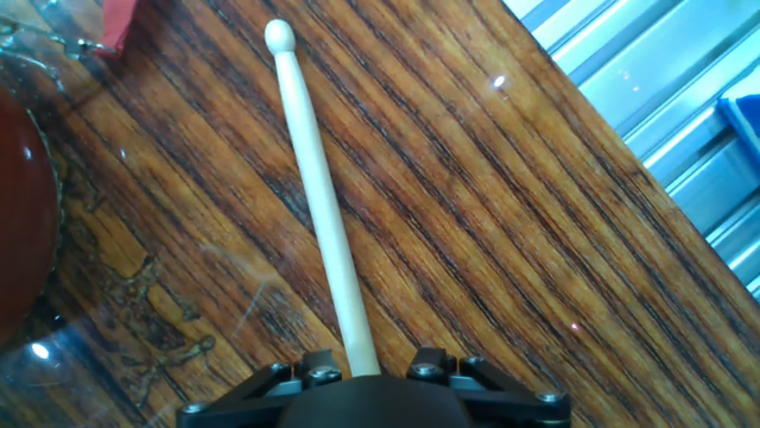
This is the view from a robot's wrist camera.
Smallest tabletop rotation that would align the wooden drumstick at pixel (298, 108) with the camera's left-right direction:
76°
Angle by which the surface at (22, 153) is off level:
90°
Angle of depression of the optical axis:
84°
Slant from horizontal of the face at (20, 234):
86°
